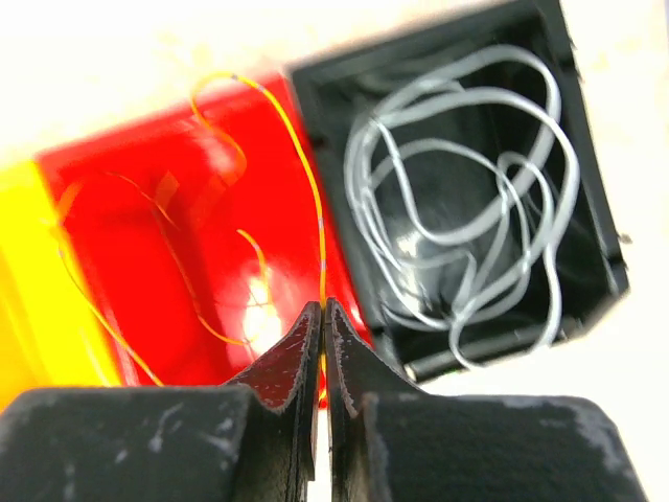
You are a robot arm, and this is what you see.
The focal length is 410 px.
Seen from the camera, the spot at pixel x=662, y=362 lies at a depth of 26.9 centimeters.
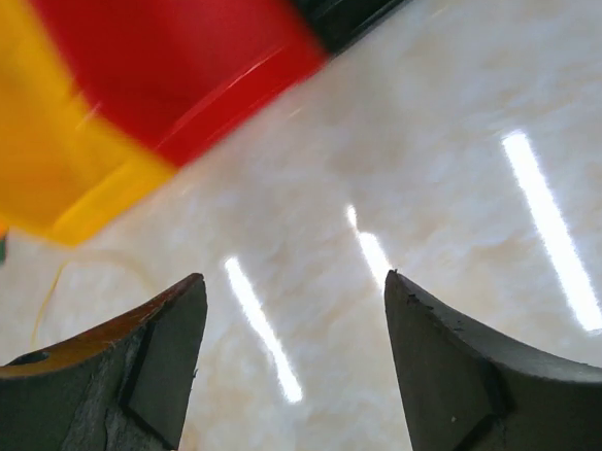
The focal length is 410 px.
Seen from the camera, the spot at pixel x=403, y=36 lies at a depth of 24.0 centimeters.
